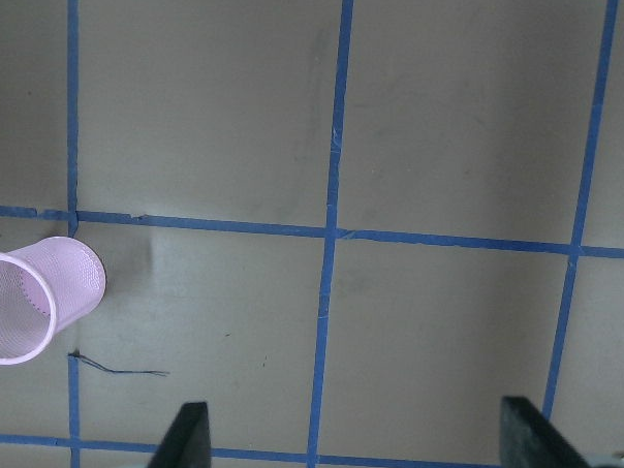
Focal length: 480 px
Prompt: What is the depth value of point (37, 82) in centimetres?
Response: About 43.9 cm.

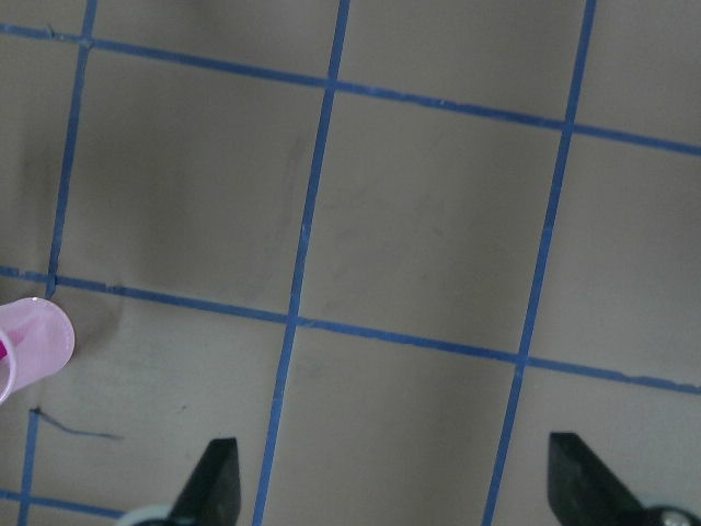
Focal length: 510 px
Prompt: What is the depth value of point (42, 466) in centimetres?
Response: About 53.1 cm.

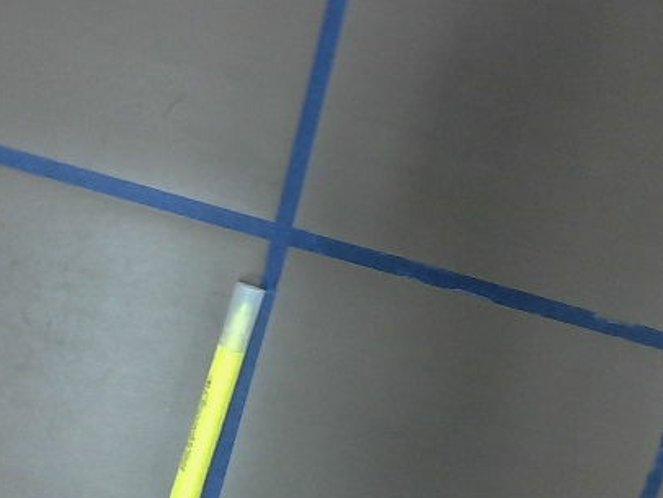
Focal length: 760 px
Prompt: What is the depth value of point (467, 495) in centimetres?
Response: About 42.9 cm.

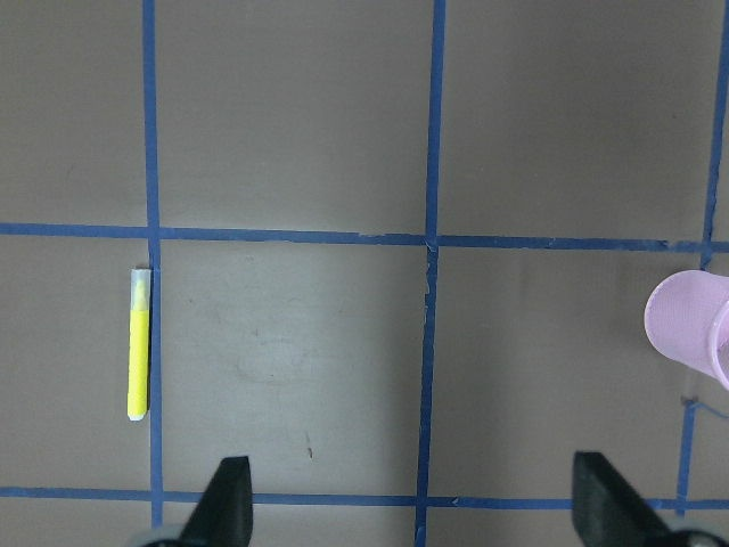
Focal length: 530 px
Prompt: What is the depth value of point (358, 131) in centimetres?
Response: About 44.8 cm.

